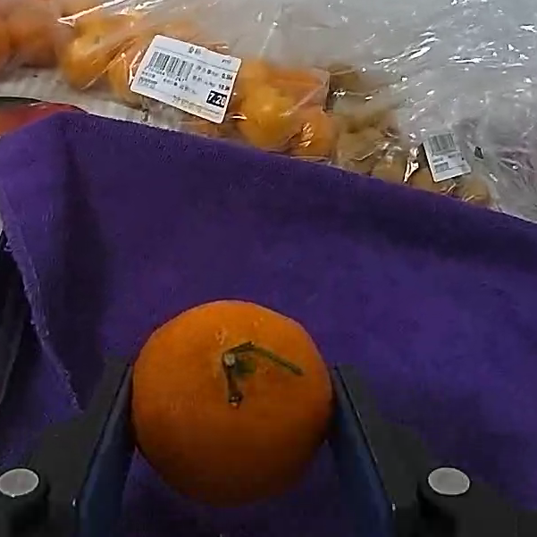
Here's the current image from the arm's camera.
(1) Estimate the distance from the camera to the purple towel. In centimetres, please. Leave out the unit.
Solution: 23.8
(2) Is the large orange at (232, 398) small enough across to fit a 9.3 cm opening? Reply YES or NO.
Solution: YES.
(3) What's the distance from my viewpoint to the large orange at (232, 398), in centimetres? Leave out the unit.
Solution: 9.7
